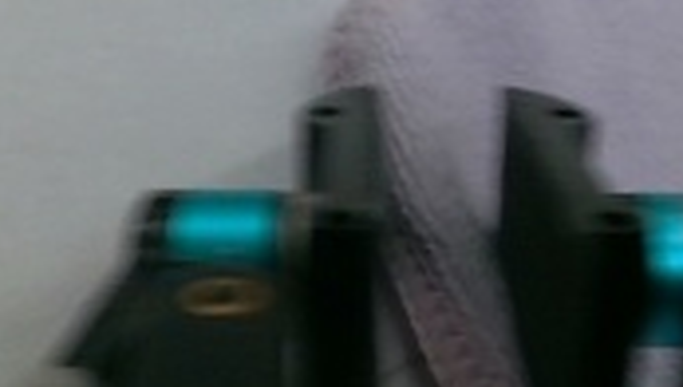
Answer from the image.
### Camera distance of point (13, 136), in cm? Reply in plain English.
The distance from the camera to point (13, 136) is 11.8 cm.

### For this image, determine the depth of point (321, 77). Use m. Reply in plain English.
Point (321, 77) lies at roughly 0.117 m from the camera.

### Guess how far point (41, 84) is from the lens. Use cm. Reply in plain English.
Looking through the camera, point (41, 84) is about 12.1 cm away.

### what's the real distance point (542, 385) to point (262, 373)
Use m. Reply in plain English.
The estimated distance from point (262, 373) to point (542, 385) is 0.033 m.

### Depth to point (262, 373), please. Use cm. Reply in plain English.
Looking through the camera, point (262, 373) is about 6.2 cm away.

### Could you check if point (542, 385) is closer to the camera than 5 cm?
No

